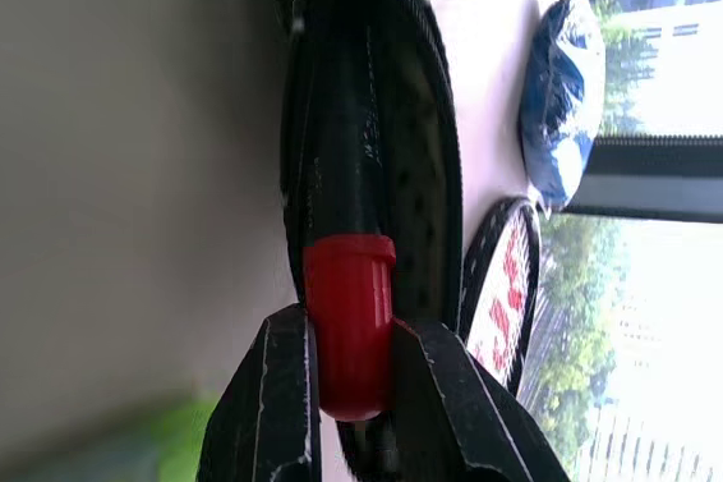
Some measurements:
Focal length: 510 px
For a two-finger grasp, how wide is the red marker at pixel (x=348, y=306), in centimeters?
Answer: 1.6
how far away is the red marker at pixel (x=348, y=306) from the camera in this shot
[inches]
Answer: 3.6
